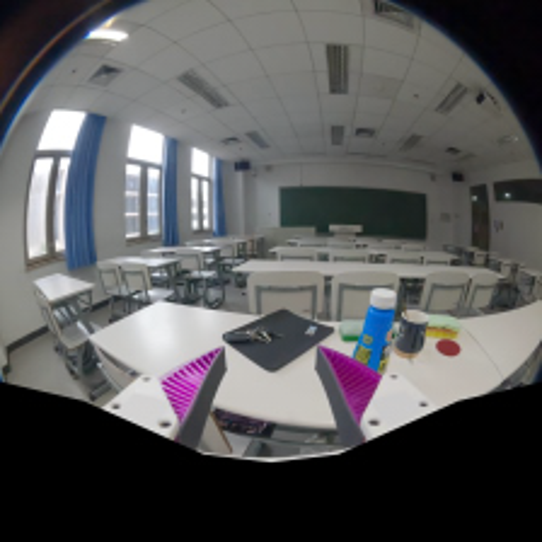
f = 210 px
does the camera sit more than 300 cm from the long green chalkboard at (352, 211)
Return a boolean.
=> true
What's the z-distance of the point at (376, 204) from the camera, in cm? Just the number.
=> 522.3
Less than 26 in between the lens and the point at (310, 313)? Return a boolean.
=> false
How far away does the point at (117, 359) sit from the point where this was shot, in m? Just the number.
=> 0.414
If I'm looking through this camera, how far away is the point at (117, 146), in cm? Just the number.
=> 212.5
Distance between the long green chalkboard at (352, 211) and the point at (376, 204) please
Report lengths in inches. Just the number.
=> 30.1
